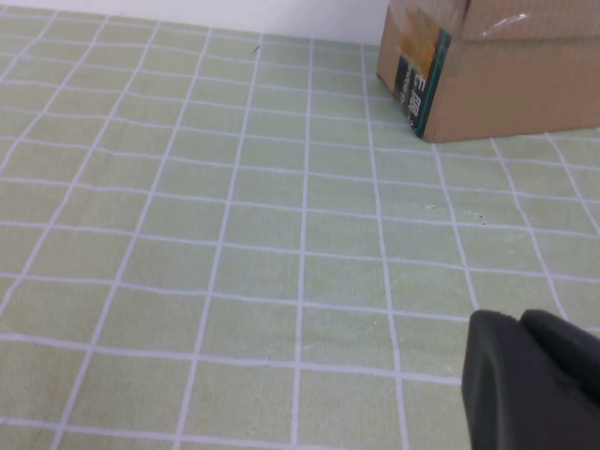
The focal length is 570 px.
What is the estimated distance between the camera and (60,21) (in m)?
0.548

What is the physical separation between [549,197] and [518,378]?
0.353 meters

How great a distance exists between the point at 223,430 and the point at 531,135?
1.119 ft

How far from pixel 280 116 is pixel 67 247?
0.202 metres

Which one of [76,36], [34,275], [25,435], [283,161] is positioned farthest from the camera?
[76,36]

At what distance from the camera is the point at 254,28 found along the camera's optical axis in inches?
22.21

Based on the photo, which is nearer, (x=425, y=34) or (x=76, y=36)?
(x=425, y=34)

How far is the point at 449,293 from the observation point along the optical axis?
0.321 meters

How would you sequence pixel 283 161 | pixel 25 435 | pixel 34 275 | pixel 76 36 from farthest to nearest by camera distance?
1. pixel 76 36
2. pixel 283 161
3. pixel 34 275
4. pixel 25 435

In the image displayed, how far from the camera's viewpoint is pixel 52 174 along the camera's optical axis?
371mm

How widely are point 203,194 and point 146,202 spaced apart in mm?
36

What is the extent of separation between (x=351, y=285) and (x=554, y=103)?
22.1 centimetres

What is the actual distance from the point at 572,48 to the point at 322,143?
17.8 cm

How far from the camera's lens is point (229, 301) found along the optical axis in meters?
0.303

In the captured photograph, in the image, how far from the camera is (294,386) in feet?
0.878

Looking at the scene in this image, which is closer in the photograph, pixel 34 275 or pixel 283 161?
pixel 34 275

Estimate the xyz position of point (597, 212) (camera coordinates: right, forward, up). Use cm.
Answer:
(20.5, 39.2, 1.7)

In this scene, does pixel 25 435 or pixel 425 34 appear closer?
pixel 25 435

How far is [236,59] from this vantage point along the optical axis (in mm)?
519

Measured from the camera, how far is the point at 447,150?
432mm

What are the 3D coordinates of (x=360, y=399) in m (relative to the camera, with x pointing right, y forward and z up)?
(0.030, 0.265, -0.075)

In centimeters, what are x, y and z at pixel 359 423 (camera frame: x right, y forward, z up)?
(2.8, 25.6, -8.3)

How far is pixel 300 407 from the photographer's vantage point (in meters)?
0.259
